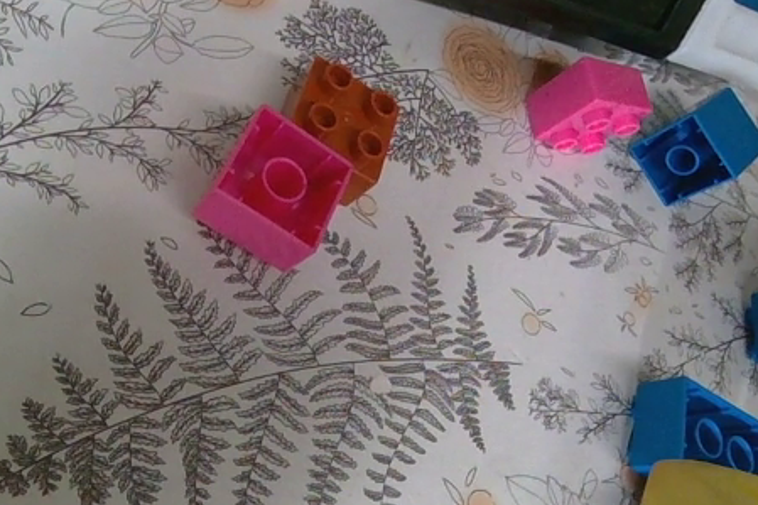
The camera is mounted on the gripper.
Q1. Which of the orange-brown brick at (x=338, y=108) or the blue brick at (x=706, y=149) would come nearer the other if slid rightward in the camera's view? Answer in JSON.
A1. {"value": "the orange-brown brick"}

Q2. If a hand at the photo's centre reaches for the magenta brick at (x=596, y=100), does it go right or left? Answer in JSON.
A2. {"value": "right"}

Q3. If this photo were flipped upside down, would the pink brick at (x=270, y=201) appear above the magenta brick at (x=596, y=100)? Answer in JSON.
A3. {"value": "yes"}

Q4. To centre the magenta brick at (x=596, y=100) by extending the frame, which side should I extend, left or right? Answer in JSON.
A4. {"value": "right"}

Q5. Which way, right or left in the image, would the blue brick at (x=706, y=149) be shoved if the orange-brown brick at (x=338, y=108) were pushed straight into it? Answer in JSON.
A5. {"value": "right"}

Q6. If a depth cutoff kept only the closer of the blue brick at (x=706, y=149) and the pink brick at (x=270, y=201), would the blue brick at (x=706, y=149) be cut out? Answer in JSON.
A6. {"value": "yes"}

